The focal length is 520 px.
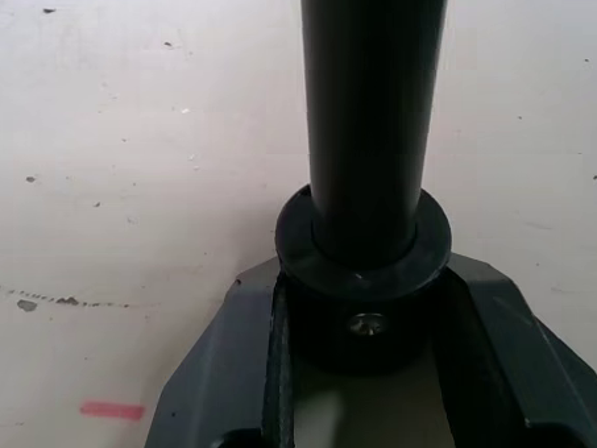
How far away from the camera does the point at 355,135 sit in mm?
65

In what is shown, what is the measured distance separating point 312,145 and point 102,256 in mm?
65

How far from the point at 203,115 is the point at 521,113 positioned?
0.091 meters

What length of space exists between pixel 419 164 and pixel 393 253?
0.048 feet

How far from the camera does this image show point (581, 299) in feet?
0.339

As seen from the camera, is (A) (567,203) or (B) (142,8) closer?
(A) (567,203)

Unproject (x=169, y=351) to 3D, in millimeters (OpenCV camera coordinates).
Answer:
(-24, 24, 98)

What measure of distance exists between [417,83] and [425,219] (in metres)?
0.028

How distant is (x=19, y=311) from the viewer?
0.346 ft

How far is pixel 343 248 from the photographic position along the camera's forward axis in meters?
0.077

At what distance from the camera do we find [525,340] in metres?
0.066

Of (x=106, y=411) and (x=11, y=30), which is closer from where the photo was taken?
(x=106, y=411)

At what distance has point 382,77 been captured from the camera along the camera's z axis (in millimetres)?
59

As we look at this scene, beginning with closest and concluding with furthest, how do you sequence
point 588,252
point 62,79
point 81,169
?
point 588,252
point 81,169
point 62,79

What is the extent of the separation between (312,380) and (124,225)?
0.058m

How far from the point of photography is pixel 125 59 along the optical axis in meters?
0.168

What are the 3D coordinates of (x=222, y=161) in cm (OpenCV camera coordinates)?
(-2.0, -1.6, 13.2)

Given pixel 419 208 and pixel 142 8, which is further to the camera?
pixel 142 8

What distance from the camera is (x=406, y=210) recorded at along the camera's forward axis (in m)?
0.075

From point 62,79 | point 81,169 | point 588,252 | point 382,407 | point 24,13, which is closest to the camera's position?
point 382,407

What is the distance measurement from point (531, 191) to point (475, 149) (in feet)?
0.062

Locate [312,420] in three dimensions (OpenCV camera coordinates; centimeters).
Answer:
(0.2, 3.4, 8.9)

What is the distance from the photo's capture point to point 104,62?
0.167m
